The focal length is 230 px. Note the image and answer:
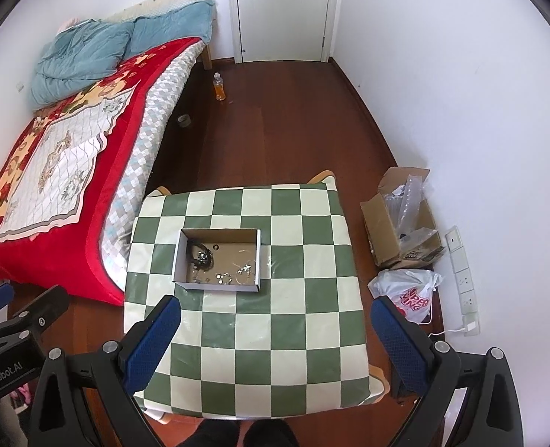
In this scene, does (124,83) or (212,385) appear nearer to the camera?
(212,385)

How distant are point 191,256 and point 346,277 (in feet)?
1.214

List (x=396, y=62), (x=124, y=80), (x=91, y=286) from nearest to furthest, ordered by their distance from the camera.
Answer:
(x=91, y=286) → (x=396, y=62) → (x=124, y=80)

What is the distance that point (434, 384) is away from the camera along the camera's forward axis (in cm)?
4.5

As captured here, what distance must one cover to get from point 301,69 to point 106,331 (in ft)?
8.106

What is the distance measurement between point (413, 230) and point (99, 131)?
148.0 cm

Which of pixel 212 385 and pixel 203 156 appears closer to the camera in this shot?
pixel 212 385

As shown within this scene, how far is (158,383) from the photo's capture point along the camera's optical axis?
0.379 m

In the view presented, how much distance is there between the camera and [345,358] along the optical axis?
0.419m

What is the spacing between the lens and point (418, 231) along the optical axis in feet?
2.819

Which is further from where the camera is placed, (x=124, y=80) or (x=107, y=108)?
(x=124, y=80)

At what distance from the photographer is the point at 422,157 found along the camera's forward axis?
0.905m

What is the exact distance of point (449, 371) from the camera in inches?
1.87

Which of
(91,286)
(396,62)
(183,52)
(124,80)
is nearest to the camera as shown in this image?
(91,286)

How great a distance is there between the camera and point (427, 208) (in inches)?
34.18

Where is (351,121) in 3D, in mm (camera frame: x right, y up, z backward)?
(540, 727, -1442)

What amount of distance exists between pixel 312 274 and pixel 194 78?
2.129 metres

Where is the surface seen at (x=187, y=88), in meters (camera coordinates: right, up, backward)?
(-0.770, 1.199, -1.668)

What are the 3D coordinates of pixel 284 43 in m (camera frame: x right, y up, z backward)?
(0.087, 1.736, -1.708)

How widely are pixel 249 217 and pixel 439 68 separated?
3.294ft

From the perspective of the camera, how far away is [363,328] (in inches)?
17.74

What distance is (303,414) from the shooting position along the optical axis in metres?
0.360

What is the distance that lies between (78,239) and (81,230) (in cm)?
2.9
